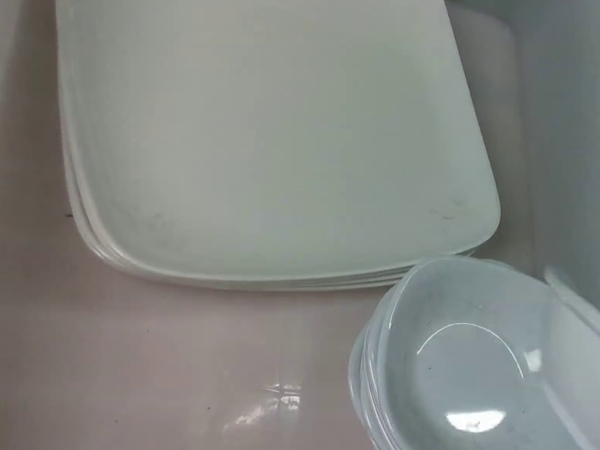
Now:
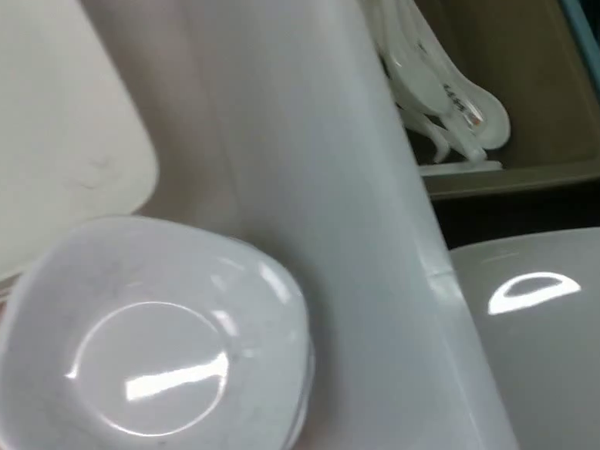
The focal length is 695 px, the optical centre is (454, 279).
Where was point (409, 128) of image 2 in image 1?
out of view
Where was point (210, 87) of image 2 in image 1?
[533, 161]
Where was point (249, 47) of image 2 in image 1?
[590, 138]
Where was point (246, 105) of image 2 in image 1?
[569, 184]
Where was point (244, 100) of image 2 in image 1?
[569, 179]
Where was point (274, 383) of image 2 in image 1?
[558, 421]
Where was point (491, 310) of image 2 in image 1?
out of view
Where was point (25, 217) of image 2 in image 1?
[398, 231]
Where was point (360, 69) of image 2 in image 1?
out of view
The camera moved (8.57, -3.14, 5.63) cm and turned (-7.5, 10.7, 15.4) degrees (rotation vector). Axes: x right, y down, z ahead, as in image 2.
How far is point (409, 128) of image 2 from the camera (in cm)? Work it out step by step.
Same point in image 1: out of view, so can't triangulate
Estimated depth ~ 51.6 cm
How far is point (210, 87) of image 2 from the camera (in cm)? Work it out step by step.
Same point in image 1: (533, 161)
Lens distortion: small
Corrected for the turn = (533, 161) rotated by (7.5, -10.7, -15.4) degrees = (357, 66)
Shift in x = 357 - 210 = 147 px
Pixels from centre = 357 - 454 = -97 px
Depth = (focal length * move right - pixels from centre * move ahead) / shift = (695 * 8.57 - (-97) * 5.63) / 147 = (5956.15 - (-546.11)) / 147 = 6502.26 / 147 = 44.2 cm
